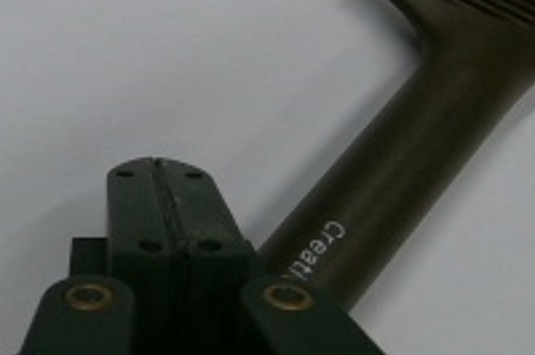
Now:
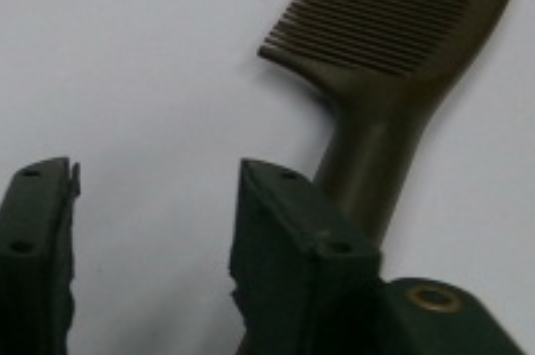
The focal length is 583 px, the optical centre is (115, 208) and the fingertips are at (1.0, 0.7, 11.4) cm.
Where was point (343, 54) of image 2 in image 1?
out of view
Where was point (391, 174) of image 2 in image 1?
[469, 130]
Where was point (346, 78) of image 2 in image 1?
[446, 16]
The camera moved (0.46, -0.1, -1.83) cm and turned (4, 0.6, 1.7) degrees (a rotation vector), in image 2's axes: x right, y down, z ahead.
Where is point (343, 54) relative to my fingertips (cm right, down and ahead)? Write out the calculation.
Same point in image 1: out of view, so can't triangulate
Estimated depth ≈ 15.1 cm
Right of the camera = (x - centre x) × depth / focal length = (343 - 115) × 15.1 / 583 = 5.9 cm
Down from the camera = (y - centre y) × depth / focal length = (54 - 208) × 15.1 / 583 = -4.0 cm
Offset = (right, down, depth) - fingertips = (5.9, -4.0, 15.1) - (1.0, 0.7, 11.4) = (4.9, -4.7, 3.7) cm
Between the fingers? no
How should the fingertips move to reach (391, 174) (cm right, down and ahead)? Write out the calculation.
Same point in image 1: (469, 130)
Lens distortion: small
Corrected for the turn = (469, 130) rotated by (-4, -0.6, -1.7) degrees = (456, 161)
Parallax in x = 456 - 391 = 65 px
Pixels from centre = 456 - 115 = 341 px
Depth = (focal length × move right - pixels from centre × move ahead) / parallax = (583 × 0.46 - 341 × (-1.83)) / 65 = (268.18 - (-624.03)) / 65 = 892.21 / 65 = 13.7 cm
Right of the camera = (x - centre x) × depth / focal length = (391 - 115) × 13.7 / 583 = 6.5 cm
Down from the camera = (y - centre y) × depth / focal length = (174 - 208) × 13.7 / 583 = -0.8 cm
Offset = (right, down, depth) - fingertips = (6.5, -0.8, 13.7) - (1.0, 0.7, 11.4) = (5.5, -1.5, 2.3) cm
Between the fingers? no
